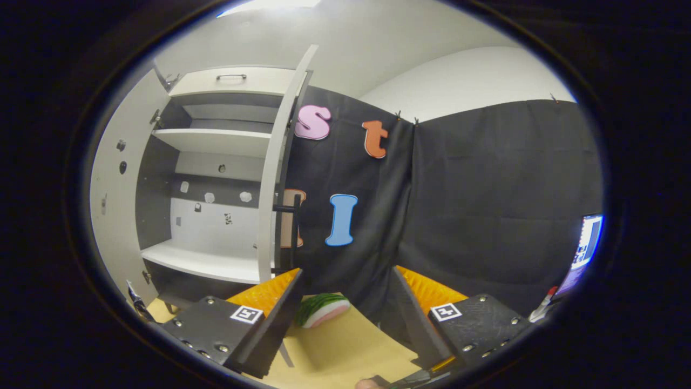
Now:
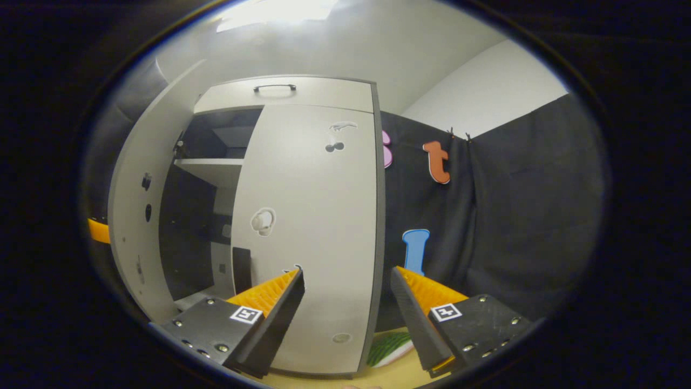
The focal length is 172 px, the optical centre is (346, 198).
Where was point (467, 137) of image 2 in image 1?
[415, 121]
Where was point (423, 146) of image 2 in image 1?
[363, 123]
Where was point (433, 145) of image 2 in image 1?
[373, 123]
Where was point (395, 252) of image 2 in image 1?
[323, 213]
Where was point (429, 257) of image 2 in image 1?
[357, 222]
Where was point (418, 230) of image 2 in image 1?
[346, 196]
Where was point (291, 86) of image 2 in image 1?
[243, 76]
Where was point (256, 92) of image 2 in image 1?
[217, 80]
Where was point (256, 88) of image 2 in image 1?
[218, 77]
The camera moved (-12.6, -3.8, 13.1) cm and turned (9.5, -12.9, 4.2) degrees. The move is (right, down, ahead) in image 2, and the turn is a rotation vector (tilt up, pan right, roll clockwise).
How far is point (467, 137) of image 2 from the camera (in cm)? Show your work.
In image 1: (415, 121)
Lens distortion: too large to triangulate
Depth ≈ 89.2 cm
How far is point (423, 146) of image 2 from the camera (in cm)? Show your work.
In image 1: (363, 123)
Lens distortion: too large to triangulate
Depth ≈ 79.6 cm
